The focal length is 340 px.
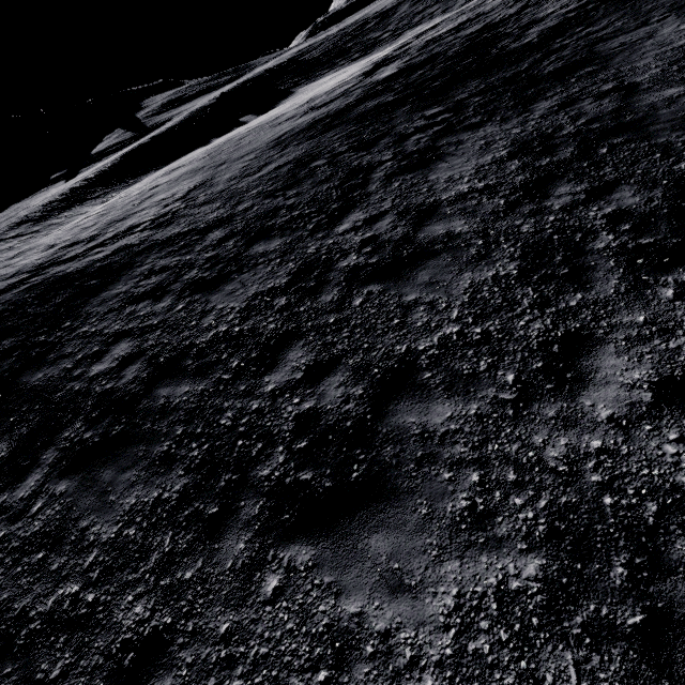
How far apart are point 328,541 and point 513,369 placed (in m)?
2.94

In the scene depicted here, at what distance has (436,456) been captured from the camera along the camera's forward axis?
385 cm

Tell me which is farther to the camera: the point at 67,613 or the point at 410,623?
the point at 67,613

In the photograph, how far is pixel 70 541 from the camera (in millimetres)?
4566

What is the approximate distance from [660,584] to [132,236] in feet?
46.3

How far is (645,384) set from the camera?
145 inches

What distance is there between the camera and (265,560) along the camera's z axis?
370 cm

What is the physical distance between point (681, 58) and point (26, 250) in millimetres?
23151

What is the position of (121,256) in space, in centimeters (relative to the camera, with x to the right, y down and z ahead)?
(-673, -262, 1043)

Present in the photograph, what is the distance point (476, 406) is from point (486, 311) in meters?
1.57

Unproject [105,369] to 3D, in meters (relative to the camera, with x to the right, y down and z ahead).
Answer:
(-4.67, 0.54, 6.75)

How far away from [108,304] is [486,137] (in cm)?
1035

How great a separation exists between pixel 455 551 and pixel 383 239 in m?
5.51

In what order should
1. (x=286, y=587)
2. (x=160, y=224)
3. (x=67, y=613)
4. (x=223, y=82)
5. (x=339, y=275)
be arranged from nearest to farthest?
1. (x=286, y=587)
2. (x=67, y=613)
3. (x=339, y=275)
4. (x=160, y=224)
5. (x=223, y=82)

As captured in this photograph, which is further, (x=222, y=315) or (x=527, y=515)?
(x=222, y=315)

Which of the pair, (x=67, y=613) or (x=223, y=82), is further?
(x=223, y=82)

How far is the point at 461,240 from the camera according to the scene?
621 centimetres

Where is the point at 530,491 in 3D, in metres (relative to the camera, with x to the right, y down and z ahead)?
(1.84, 1.47, 3.36)

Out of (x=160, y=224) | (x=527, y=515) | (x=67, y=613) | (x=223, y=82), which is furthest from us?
(x=223, y=82)

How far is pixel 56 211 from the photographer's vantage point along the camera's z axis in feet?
65.9

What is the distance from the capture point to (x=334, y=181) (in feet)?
31.4

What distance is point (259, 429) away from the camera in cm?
477

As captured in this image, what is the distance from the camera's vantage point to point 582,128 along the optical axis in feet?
24.5
